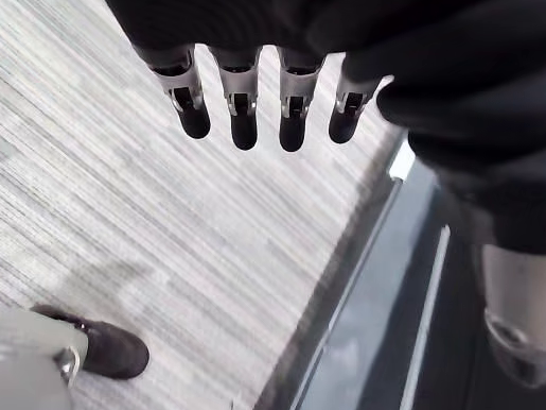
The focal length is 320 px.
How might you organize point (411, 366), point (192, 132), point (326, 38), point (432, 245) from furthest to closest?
point (432, 245) → point (411, 366) → point (192, 132) → point (326, 38)

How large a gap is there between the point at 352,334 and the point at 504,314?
479 millimetres

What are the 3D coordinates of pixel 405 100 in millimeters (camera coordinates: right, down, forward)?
(28, -22, 69)

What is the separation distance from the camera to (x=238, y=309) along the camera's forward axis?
58.8 cm

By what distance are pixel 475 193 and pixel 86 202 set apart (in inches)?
23.12

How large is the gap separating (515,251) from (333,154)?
0.752 meters

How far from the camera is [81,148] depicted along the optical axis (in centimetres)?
56.6

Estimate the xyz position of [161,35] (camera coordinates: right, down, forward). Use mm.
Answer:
(-28, -42, 84)

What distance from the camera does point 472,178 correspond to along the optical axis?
0.068m

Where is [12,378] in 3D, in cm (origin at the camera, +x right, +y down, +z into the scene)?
(-16.6, 11.1, 20.4)

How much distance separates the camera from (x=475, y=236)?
7.9 centimetres

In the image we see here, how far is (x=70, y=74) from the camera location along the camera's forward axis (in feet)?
1.955

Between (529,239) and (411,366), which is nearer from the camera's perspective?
(529,239)

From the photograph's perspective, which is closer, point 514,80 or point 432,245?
point 514,80

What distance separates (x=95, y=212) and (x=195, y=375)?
1.030 ft

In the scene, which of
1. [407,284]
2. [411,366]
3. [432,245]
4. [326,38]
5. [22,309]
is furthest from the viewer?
[432,245]

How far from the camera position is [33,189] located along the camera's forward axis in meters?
0.515

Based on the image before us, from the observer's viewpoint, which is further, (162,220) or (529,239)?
(162,220)

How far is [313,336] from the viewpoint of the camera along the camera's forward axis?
0.555 metres

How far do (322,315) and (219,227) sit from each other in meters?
0.255

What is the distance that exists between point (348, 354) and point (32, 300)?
0.482 m

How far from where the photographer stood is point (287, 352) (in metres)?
0.598

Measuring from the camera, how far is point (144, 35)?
0.085m
